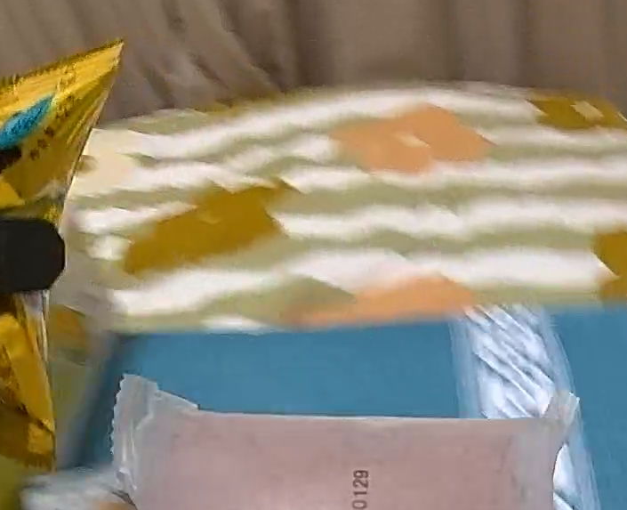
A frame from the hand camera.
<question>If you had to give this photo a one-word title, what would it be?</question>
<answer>Packaging</answer>
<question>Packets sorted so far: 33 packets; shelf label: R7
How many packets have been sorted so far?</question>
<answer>So far, 33 packets have been sorted.</answer>
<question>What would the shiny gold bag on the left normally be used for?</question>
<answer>Holding a packaged product</answer>
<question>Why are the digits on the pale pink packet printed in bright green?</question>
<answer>They're dark, not green</answer>
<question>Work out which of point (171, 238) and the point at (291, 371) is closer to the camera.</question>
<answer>The point at (291, 371)</answer>
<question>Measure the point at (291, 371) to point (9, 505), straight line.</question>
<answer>194 millimetres</answer>
